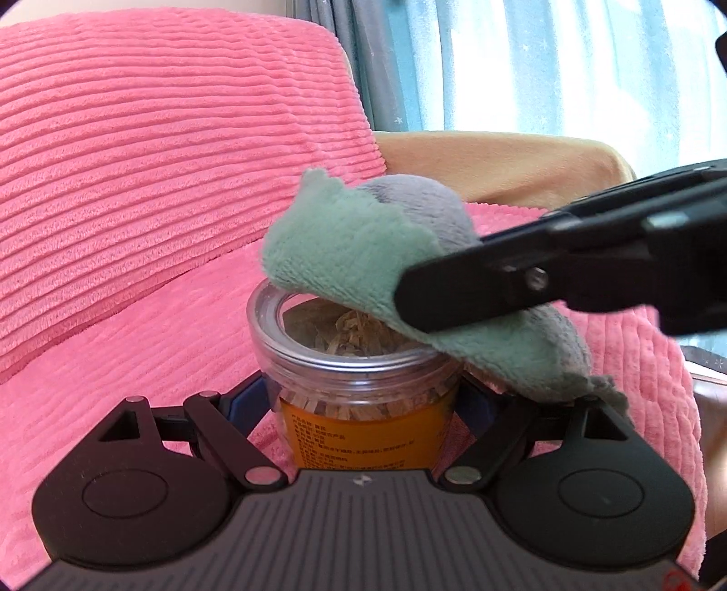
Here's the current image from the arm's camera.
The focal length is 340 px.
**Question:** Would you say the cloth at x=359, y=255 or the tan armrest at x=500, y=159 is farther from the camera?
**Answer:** Depth comparison of the cloth at x=359, y=255 and the tan armrest at x=500, y=159: the farther is the tan armrest.

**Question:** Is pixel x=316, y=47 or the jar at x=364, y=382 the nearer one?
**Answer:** In the comparison between pixel x=316, y=47 and the jar at x=364, y=382, the closer to the camera is the jar at x=364, y=382.

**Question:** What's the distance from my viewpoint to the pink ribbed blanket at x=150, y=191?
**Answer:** The camera sees the pink ribbed blanket at x=150, y=191 at a depth of 33.2 cm.

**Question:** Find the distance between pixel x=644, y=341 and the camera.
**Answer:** Pixel x=644, y=341 is at a depth of 21.5 cm.

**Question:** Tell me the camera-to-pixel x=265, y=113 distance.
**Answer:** Relative to the camera, pixel x=265, y=113 sits at a depth of 46.7 cm.

